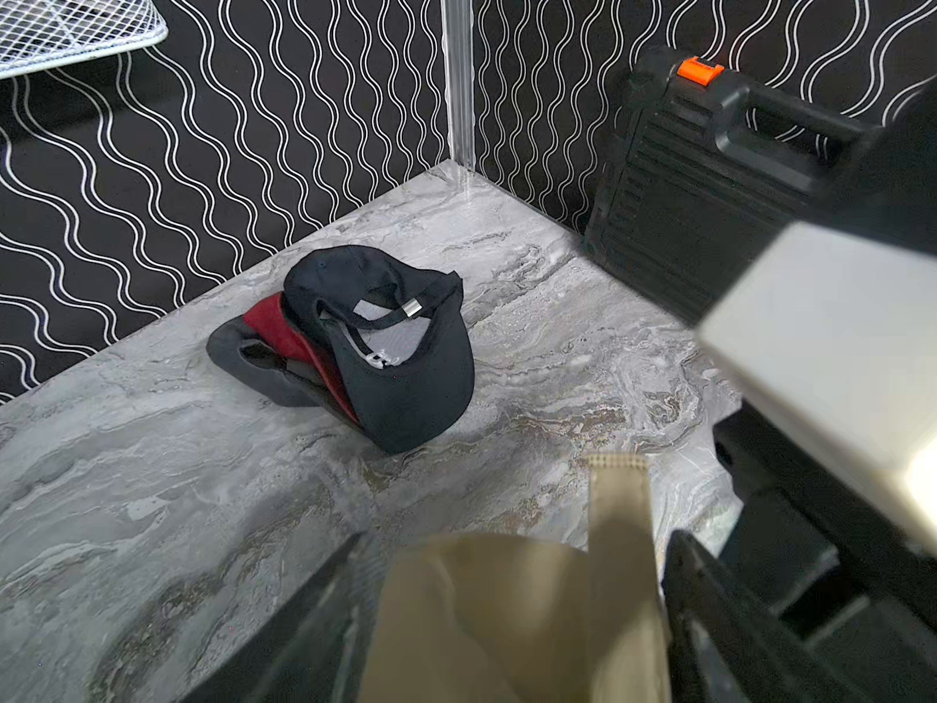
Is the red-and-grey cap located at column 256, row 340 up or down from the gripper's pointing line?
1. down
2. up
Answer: 1
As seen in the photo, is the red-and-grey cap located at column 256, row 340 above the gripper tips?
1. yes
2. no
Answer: 1
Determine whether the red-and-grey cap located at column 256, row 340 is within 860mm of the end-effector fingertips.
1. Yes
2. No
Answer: 1
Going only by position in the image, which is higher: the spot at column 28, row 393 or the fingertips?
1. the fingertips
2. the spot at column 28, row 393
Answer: 2
